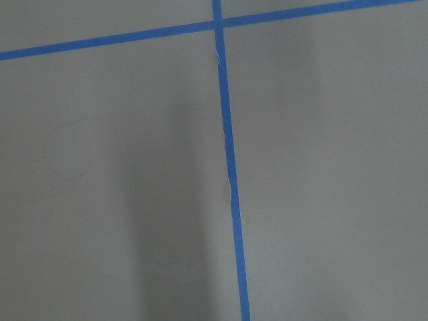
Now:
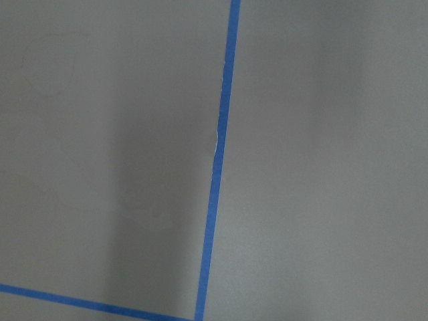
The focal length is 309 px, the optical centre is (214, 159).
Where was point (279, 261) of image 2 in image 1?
[310, 287]
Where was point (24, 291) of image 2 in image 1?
out of view
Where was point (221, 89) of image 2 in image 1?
[224, 143]
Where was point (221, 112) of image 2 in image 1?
[228, 163]
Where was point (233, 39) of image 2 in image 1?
[226, 97]
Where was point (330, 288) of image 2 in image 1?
[363, 302]
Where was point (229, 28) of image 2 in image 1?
[220, 89]
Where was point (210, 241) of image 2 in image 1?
[243, 280]
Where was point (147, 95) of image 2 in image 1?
[160, 161]
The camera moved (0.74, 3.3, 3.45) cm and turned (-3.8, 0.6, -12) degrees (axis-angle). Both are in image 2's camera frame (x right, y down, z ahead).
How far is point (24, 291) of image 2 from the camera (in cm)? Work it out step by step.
Match in image 1: out of view, so can't triangulate
Depth by eye ≈ 36.7 cm
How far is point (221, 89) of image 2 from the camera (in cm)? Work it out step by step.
Match in image 1: (224, 143)
Lens distortion: small
Corrected for the turn = (224, 143) rotated by (3.8, -0.6, 12) degrees = (226, 125)
Disparity in y = 125 - 89 = 36 px
Pixels from centre = 125 - 159 = -34 px
Depth = (focal length · move down - pixels from centre · move ahead) / disparity = (309 · 3.3 - (-34) · 3.45) / 36 = (1019.7 - (-117.3)) / 36 = 1137 / 36 = 31.6 cm
